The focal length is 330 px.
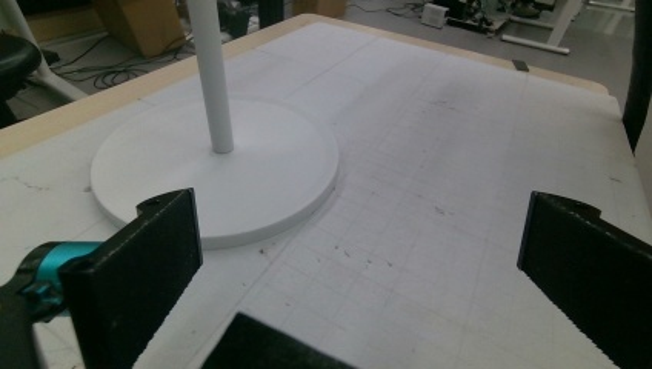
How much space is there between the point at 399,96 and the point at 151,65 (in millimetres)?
1939

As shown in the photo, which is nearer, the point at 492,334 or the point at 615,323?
the point at 615,323

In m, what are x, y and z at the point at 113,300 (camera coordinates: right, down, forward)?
(-0.039, 0.021, 0.061)

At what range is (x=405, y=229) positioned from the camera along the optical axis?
258mm

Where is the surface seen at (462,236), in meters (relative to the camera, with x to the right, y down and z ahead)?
(0.105, 0.040, 0.258)

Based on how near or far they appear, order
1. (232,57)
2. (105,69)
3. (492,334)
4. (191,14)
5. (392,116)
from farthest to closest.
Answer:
(105,69)
(232,57)
(392,116)
(191,14)
(492,334)

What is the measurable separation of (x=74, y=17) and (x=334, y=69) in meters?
2.457

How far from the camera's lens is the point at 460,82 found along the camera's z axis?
0.481 meters

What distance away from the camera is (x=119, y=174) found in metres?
0.266

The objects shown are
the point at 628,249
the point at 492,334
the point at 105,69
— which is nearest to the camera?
the point at 628,249

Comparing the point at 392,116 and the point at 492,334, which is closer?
the point at 492,334

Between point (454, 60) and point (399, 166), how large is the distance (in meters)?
0.325

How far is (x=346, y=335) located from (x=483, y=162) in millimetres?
231

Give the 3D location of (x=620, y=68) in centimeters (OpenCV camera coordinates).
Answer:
(225.2, -89.1, 253.8)

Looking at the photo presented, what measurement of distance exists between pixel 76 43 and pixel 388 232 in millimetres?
2592

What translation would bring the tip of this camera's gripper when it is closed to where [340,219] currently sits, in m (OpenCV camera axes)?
(0.002, 0.019, 0.148)

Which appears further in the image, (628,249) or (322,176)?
(322,176)

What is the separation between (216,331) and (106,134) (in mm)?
242

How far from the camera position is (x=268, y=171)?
0.928 ft

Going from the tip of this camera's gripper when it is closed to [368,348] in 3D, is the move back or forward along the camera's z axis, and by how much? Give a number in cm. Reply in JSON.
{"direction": "forward", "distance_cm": 7.5}

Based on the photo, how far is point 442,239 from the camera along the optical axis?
0.832ft

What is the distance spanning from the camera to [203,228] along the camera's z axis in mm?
231

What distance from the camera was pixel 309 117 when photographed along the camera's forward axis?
35.4cm

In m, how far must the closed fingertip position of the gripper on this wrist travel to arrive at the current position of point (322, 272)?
0.122

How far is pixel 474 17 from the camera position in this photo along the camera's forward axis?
3071 millimetres

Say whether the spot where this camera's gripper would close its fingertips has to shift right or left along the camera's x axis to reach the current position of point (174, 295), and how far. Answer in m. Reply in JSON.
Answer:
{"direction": "left", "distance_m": 0.048}

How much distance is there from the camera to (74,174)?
27.7 centimetres
